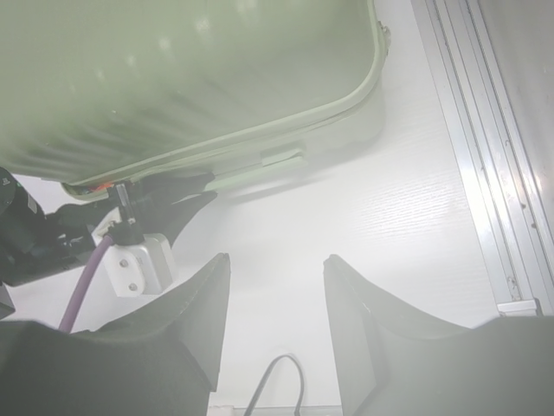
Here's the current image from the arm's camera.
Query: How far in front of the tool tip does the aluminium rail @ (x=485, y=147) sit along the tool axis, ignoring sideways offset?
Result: 0.198 metres
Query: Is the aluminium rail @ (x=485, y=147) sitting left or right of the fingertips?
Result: right
